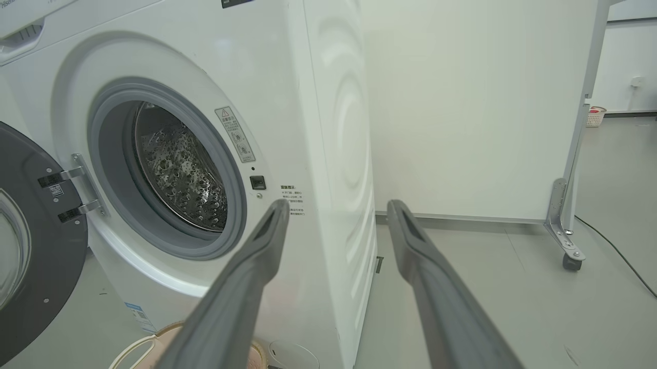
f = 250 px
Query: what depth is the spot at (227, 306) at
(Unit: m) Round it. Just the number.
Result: 0.06
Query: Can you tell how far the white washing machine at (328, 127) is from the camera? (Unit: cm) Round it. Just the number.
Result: 39
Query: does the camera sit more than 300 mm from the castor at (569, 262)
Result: Yes
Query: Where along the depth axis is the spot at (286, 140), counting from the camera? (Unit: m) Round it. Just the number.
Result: 0.32
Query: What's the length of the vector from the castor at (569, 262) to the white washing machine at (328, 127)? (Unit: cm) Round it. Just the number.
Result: 90
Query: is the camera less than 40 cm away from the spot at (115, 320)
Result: No
